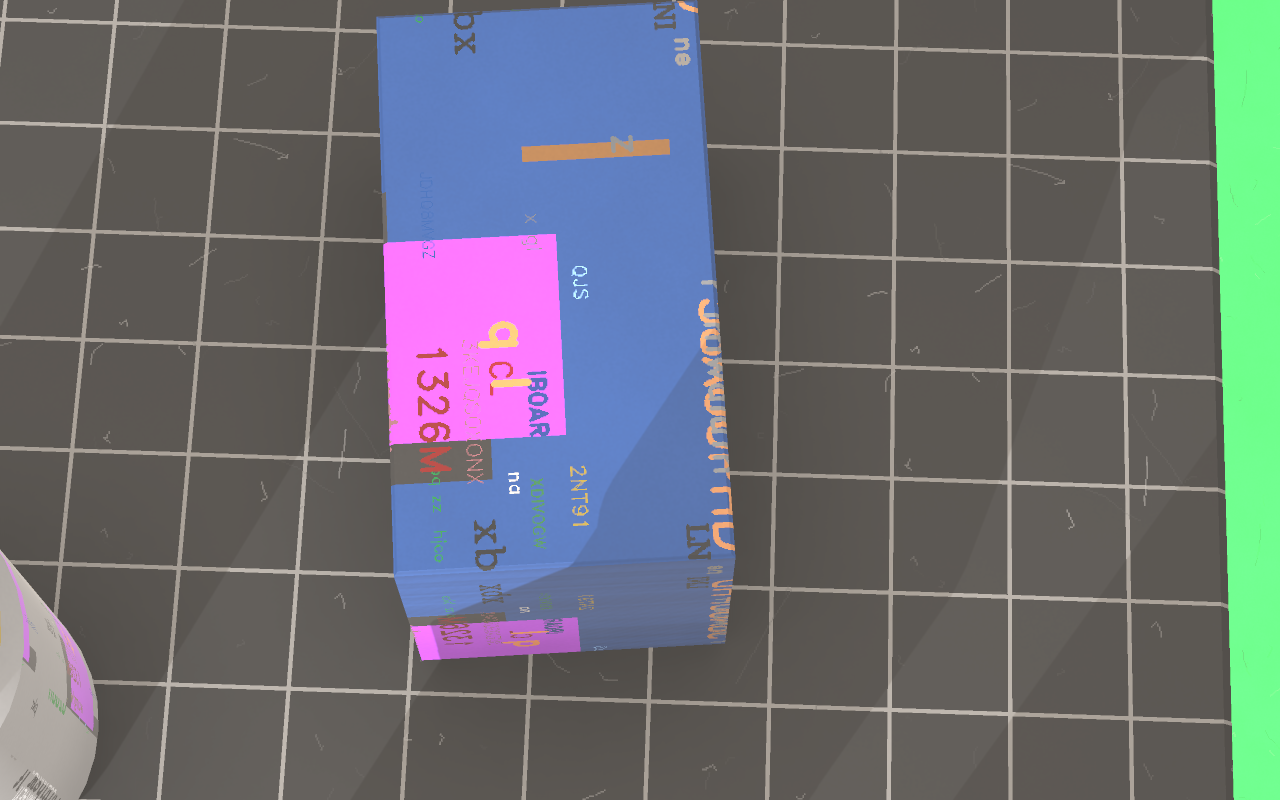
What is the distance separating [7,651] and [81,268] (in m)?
0.133

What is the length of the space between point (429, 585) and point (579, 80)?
103mm

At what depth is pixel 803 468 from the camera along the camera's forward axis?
614 mm

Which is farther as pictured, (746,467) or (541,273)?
(746,467)

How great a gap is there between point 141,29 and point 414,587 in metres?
0.172

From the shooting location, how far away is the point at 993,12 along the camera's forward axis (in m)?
0.646

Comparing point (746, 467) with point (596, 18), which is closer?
point (596, 18)

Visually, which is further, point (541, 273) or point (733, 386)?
point (733, 386)

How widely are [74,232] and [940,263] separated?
190 mm

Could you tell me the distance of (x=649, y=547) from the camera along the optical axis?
1.751 feet

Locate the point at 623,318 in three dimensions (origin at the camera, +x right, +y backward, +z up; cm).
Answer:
(-0.3, -54.7, 1.5)

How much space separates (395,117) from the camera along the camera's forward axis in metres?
0.560

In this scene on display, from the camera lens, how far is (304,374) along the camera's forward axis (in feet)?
2.035

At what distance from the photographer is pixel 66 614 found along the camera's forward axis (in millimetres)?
604

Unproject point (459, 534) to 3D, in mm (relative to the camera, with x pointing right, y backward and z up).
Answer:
(-34, -534, -25)

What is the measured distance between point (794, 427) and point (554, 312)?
8.8 cm

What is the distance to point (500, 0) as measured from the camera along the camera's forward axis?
647 mm

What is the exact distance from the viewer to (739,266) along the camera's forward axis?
62.8 centimetres

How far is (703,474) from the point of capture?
1.765 ft

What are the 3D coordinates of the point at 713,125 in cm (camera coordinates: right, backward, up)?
(1.6, -63.8, 6.1)

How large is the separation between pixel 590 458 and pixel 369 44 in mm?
148
